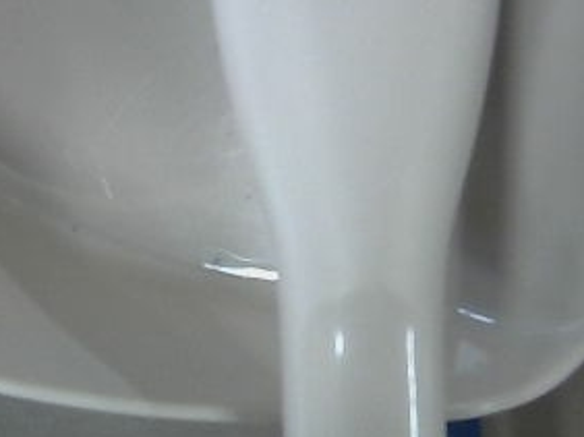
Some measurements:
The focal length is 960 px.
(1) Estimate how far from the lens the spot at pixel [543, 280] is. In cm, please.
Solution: 19.5 cm
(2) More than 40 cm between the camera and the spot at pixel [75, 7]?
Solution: no
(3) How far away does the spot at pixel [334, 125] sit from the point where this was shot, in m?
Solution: 0.127 m
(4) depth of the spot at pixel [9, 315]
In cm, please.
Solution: 18.7 cm
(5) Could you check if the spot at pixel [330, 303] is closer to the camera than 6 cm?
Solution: no
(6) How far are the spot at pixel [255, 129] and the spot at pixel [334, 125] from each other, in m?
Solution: 0.011 m
